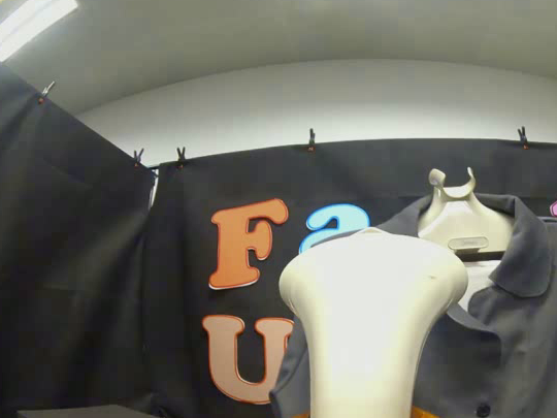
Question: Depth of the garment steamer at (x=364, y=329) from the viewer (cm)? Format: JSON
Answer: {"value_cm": 11.4}

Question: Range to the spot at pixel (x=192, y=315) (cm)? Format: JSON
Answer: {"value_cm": 107.3}

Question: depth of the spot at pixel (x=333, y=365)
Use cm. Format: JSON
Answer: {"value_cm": 10.8}

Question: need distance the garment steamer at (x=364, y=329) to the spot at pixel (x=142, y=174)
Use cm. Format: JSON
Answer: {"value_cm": 146.1}

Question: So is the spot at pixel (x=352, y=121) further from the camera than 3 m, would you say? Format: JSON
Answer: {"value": false}

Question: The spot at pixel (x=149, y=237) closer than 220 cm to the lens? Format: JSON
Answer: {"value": true}

